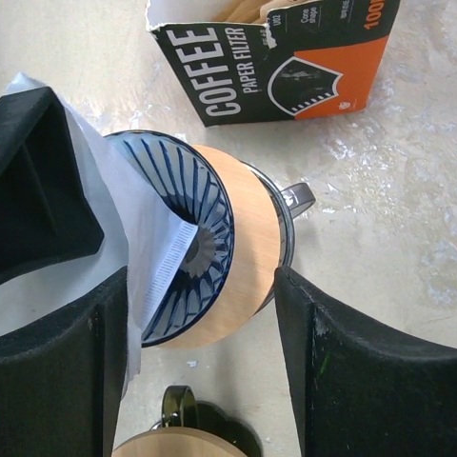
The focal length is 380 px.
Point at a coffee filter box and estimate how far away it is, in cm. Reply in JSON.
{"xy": [278, 57], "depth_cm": 22.9}
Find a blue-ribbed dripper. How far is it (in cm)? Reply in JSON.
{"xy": [202, 248], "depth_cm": 20.2}
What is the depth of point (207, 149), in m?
0.222
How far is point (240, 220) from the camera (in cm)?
21.0
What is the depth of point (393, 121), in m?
0.295
